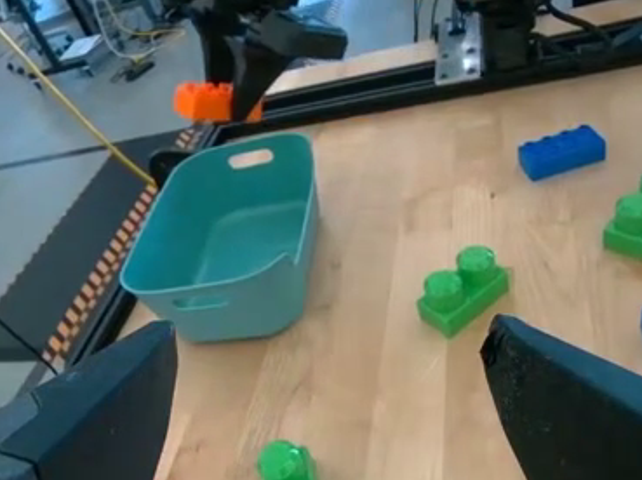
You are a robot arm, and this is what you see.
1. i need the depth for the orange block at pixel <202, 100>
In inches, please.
17.2
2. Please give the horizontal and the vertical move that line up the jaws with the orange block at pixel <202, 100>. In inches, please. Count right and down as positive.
[-2.8, -0.8]
